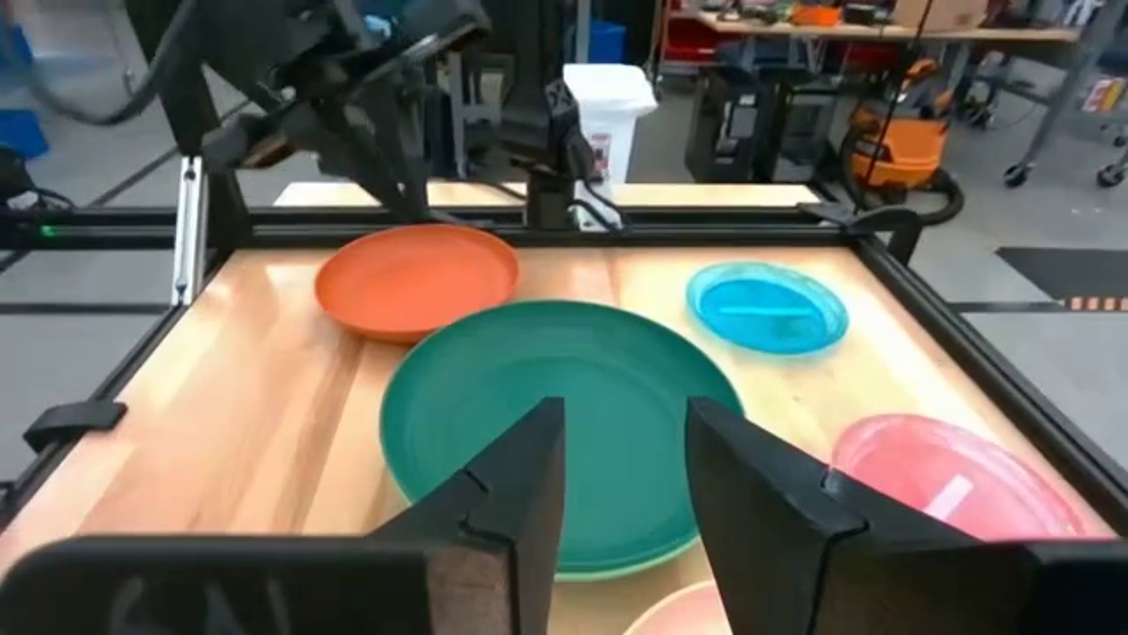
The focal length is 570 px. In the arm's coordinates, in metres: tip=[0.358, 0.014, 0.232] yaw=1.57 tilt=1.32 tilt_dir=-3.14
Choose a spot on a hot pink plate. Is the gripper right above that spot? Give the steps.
Hot pink plate: pixel (910, 455)
Spot straight below the gripper: below the image
Gap right in the image ≈ 0.242 m
Gap up in the image ≈ 0.208 m
Image right, in the arm's axes = (cos(yaw), sin(yaw)) = (cos(1.57), sin(1.57)) = (0.001, 1.000)
Image up, in the arm's axes = (-sin(yaw), cos(yaw)) = (-1.000, 0.001)
Move = gap right * image right + gap up * image up = 0.242 * (0.001, 1.000) + 0.208 * (-1.000, 0.001) = (-0.208, 0.242) m
Target = tip + move = (0.358, 0.014) + (-0.208, 0.242) = (0.150, 0.256) m
Distance to move = sqrt((-0.208)^2 + 0.242^2) = 0.319 m
Lined up (within 0.02 m)? 0.319 >= 0.02, so no
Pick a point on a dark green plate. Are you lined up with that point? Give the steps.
Dark green plate: pixel (577, 351)
Spot straight below the gripper: below the image
Gap right in the image ≈ -0.002 m
Gap up in the image ≈ 0.297 m
Image right, in the arm's axes = (cos(yaw), sin(yaw)) = (cos(1.57), sin(1.57)) = (0.001, 1.000)
Image up, in the arm's axes = (-sin(yaw), cos(yaw)) = (-1.000, 0.001)
Move = gap right * image right + gap up * image up = -0.002 * (0.001, 1.000) + 0.297 * (-1.000, 0.001) = (-0.297, -0.002) m
Target = tip + move = (0.358, 0.014) + (-0.297, -0.002) = (0.061, 0.012) m
Distance to move = sqrt((-0.297)^2 + (-0.002)^2) = 0.297 m
Lined up (within 0.02 m)? 0.297 >= 0.02, so no
